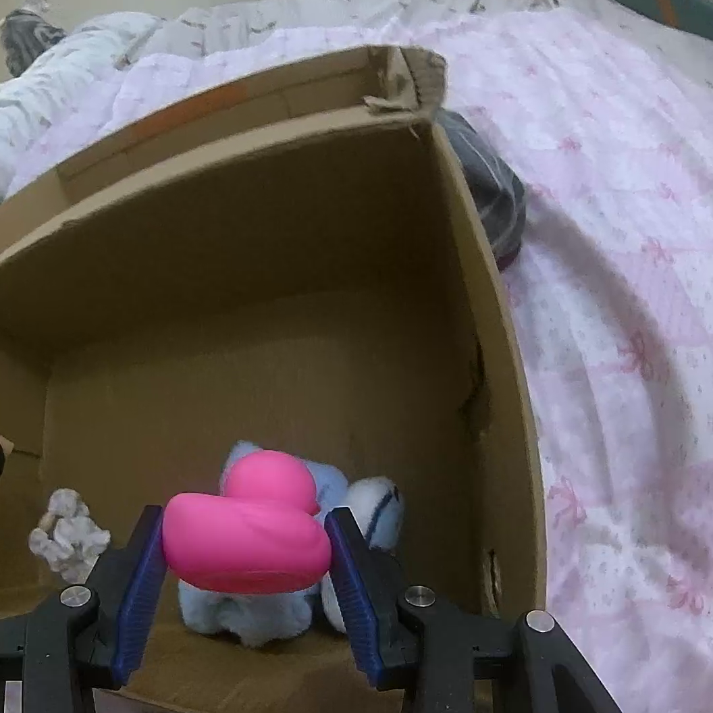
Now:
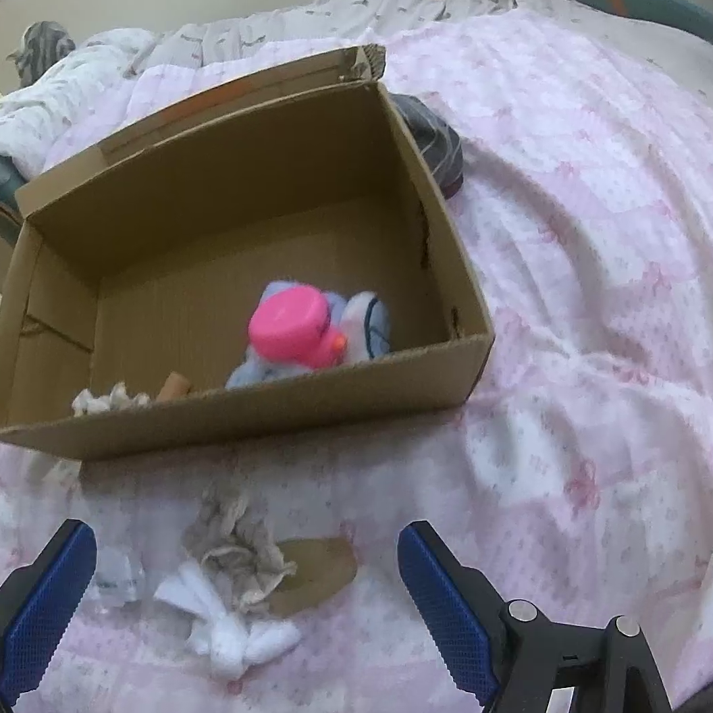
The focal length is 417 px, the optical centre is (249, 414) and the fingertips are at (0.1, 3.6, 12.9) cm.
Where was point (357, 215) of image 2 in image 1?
[384, 312]
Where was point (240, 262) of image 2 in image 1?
[227, 364]
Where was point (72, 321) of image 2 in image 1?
[13, 423]
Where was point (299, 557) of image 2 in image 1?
out of view
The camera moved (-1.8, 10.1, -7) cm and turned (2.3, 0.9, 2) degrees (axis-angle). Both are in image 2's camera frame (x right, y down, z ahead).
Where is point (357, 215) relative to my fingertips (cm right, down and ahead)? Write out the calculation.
In image 1: (384, 312)
Lens distortion: too large to triangulate
Estimated depth: about 27.9 cm
Right of the camera: about 8.1 cm
Down from the camera: about -14.9 cm
Offset = (right, down, depth) - fingertips = (8.1, -14.9, 27.9) - (0.1, 3.6, 12.9) = (8.0, -18.5, 15.0) cm
Between the fingers? no
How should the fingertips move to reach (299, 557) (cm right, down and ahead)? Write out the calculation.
In image 1: out of view, so can't triangulate
Estimated depth: about 19.5 cm
Right of the camera: about 2.5 cm
Down from the camera: about 7.0 cm
Offset = (right, down, depth) - fingertips = (2.5, 7.0, 19.5) - (0.1, 3.6, 12.9) = (2.4, 3.4, 6.6) cm
Between the fingers? no
